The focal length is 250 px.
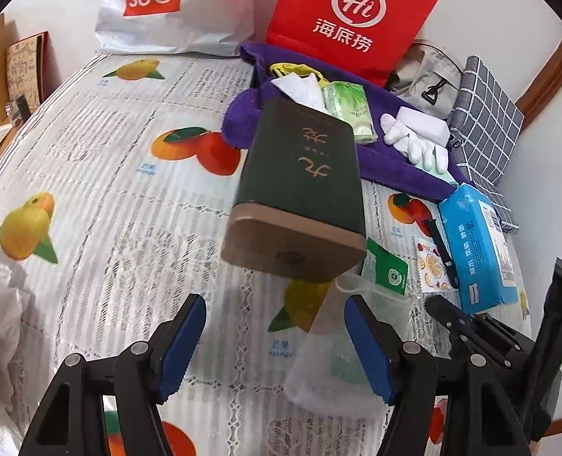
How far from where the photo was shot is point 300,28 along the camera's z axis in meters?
0.295

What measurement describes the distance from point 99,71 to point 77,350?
33.8cm

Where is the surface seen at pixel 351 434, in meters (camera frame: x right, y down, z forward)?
(0.053, 0.151, 0.130)

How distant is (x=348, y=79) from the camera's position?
0.338 m

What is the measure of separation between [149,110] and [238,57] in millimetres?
194

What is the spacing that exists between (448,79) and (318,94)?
315mm

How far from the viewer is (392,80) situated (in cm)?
39.1

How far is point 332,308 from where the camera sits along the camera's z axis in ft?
0.560

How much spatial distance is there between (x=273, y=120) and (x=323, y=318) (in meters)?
0.143

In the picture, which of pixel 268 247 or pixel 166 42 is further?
pixel 166 42

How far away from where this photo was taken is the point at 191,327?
0.092 metres

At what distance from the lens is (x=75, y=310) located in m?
0.112

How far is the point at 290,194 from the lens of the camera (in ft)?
0.432

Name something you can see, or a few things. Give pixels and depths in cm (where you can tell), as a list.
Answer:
- blue tissue pack (477, 245): 21.9 cm
- green tissue pack (354, 113): 24.5 cm
- dark box (300, 180): 13.9 cm
- fruit-print bench (89, 180): 15.7 cm
- purple towel (392, 165): 23.7 cm
- clear mesh pouch (331, 365)

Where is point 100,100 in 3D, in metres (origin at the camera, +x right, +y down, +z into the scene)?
(-0.202, -0.146, 0.197)

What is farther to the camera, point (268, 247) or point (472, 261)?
point (472, 261)

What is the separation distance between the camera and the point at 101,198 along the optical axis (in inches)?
6.08

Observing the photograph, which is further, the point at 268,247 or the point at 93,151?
the point at 93,151
